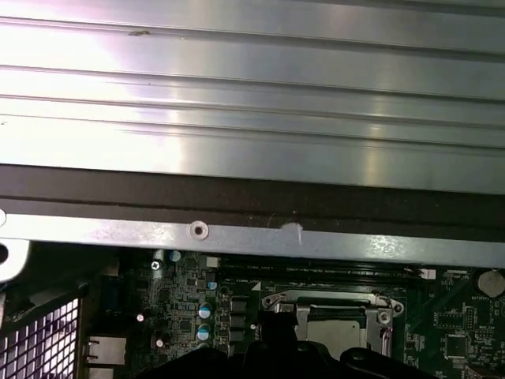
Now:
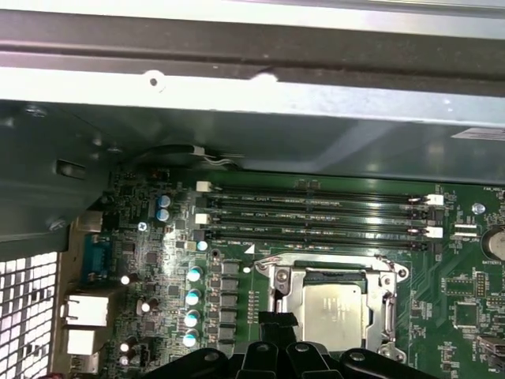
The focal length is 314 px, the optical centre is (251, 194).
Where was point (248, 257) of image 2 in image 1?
[255, 294]
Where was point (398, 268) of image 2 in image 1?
[394, 303]
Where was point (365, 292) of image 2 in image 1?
[364, 327]
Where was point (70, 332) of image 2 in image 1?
[91, 369]
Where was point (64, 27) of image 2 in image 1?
[122, 184]
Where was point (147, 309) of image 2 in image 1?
[160, 344]
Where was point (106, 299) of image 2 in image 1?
[124, 340]
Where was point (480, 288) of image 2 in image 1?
[469, 322]
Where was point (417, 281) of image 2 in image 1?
[412, 315]
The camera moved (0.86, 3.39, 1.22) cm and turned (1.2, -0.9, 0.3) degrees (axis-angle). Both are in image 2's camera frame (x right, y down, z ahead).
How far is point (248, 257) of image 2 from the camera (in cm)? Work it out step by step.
Match in image 1: (255, 294)
Lens distortion: small
With the camera's turn undone = (255, 294) rotated by (-1.2, 0.9, -0.3) degrees = (261, 301)
Disparity in y = 301 - 257 = 44 px
Pixels from centre = 301 - 194 = 107 px
Depth = (focal length · move down - pixels from centre · move ahead) / disparity = (314 · 3.39 - 107 · 1.22) / 44 = (1064.46 - 130.54) / 44 = 933.92 / 44 = 21.2 cm
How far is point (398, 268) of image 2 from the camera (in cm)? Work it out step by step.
Match in image 1: (394, 303)
Lens distortion: small
With the camera's turn undone = (394, 303) rotated by (-1.2, 0.9, -0.3) degrees = (402, 310)
Disparity in y = 310 - 268 = 42 px
Pixels from centre = 310 - 194 = 116 px
Depth = (focal length · move down - pixels from centre · move ahead) / disparity = (314 · 3.39 - 116 · 1.22) / 42 = (1064.46 - 141.52) / 42 = 922.94 / 42 = 22.0 cm
